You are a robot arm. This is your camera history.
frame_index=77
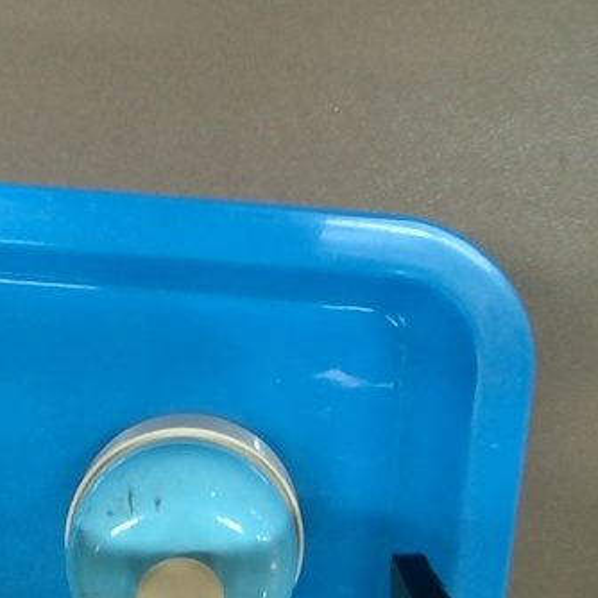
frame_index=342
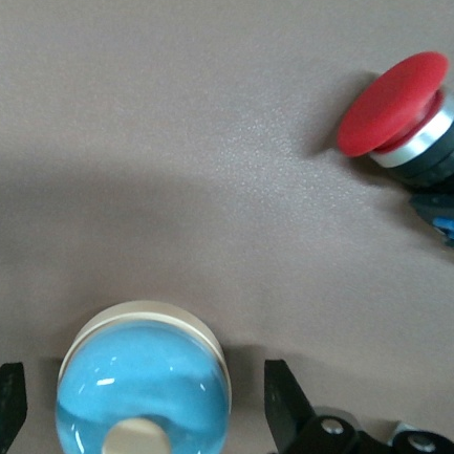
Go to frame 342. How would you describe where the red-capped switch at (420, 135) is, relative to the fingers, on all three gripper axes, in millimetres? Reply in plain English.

Approximately 85 millimetres to the right, 90 millimetres up and 35 millimetres back.

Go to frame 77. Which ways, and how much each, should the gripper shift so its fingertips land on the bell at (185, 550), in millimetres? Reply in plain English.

Estimate: 0 millimetres to the left, 5 millimetres up and 0 millimetres back.

